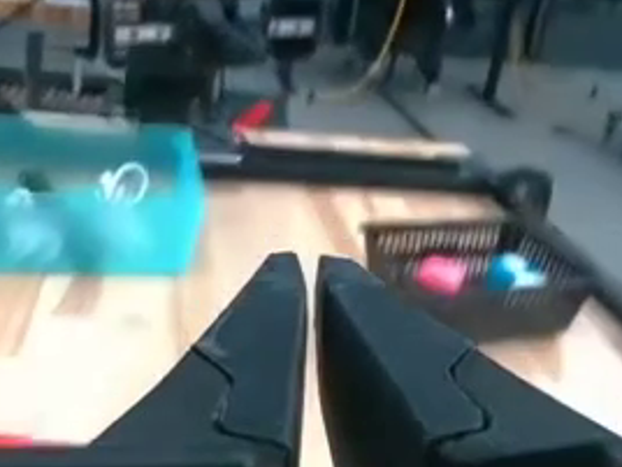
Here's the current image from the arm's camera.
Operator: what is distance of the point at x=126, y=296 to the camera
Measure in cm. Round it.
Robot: Close to 56 cm.
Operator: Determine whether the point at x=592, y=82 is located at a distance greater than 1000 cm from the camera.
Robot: no
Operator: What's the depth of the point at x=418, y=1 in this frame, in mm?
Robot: It's about 4626 mm away.
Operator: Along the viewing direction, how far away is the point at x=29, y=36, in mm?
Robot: 1639 mm, roughly.
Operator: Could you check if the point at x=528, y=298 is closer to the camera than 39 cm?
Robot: no
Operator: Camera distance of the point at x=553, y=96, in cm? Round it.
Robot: Around 503 cm.
